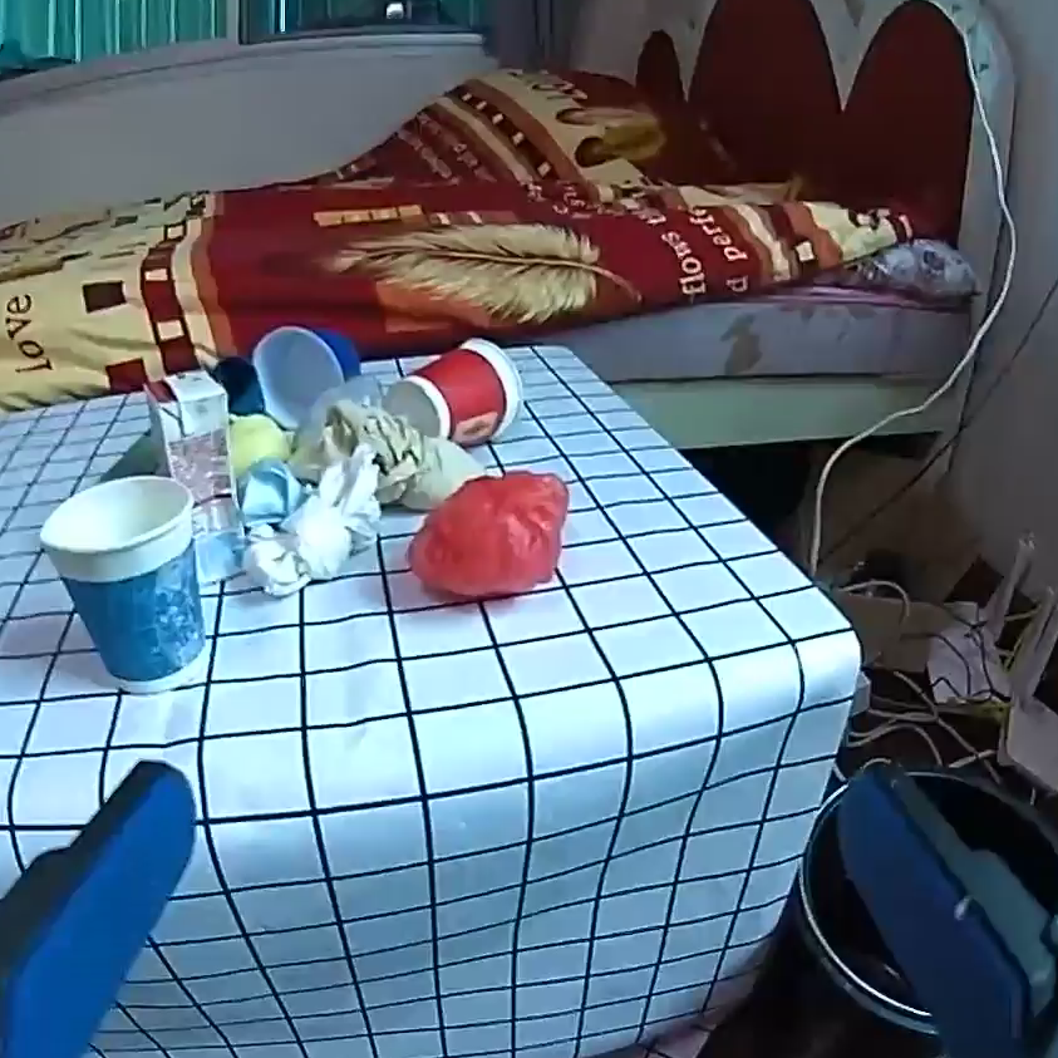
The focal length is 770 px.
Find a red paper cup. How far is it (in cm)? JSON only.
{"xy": [466, 397], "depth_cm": 49.9}
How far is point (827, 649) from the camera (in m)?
0.349
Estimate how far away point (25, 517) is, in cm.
47.5
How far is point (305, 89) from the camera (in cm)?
182.8
